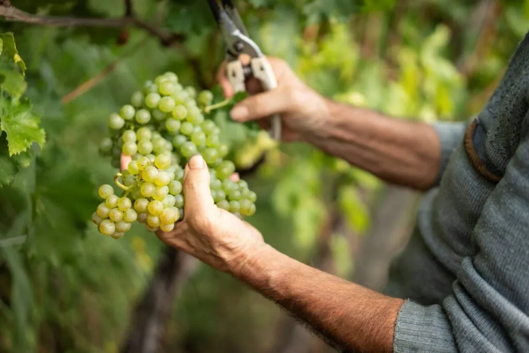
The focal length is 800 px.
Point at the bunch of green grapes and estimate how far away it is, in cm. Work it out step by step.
Position in the image: (164, 158)
Endpoints: (118, 238), (189, 87)
Apparent span = √((189 − 118)² + (238 − 87)²) = 167 px
Actual span ≈ 18.0 cm
Distance = focal length × actual span / apparent span = 800 × 18.0 / 167 = 86.2 cm
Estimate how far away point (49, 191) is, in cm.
94.8
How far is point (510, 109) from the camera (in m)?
0.781
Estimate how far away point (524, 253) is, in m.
0.719
